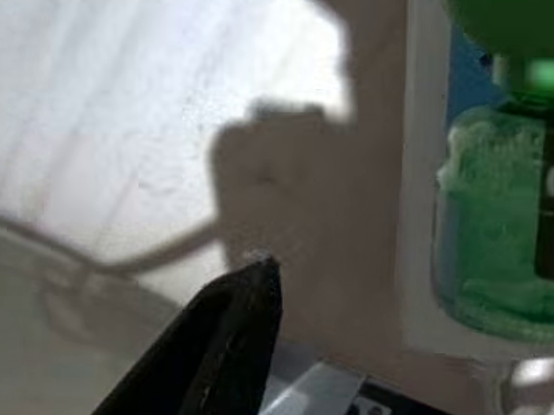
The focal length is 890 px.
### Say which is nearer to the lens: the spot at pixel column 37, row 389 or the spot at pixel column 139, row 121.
the spot at pixel column 139, row 121

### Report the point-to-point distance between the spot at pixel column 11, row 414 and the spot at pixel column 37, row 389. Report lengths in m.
0.046 metres

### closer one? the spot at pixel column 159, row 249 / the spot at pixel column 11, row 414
the spot at pixel column 159, row 249

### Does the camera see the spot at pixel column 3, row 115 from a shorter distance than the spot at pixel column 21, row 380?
yes

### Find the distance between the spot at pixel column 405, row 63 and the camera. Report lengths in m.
0.260 metres

